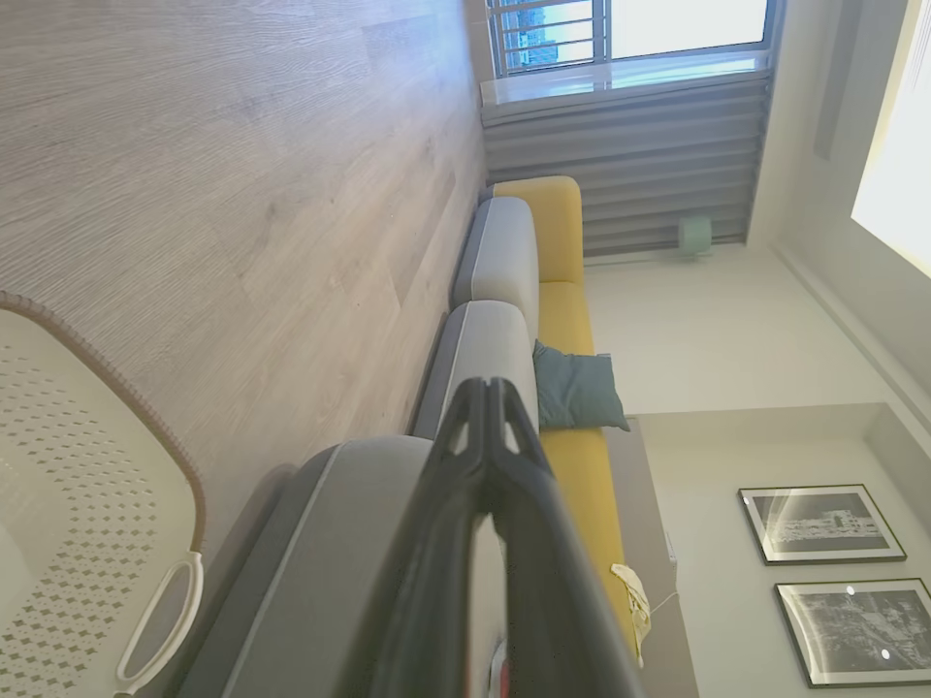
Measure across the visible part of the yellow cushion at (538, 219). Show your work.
True span ≈ 67.8 cm
Opposite edges: (536, 178), (542, 282)
Apparent span = sqrt((542 - 536)^2 + (282 - 178)^2) = 104 px
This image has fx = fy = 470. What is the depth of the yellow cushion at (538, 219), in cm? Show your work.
Distance from the camera = focal length * true span / apparent span = 470 * 67.8 / 104 = 306.4 cm
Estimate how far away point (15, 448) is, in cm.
39.3
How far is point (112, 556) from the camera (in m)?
0.424
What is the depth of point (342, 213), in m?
1.128
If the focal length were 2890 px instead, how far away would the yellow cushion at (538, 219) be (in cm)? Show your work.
Distance from the camera = focal length * true span / apparent span = 2890 * 67.8 / 104 = 1884.1 cm
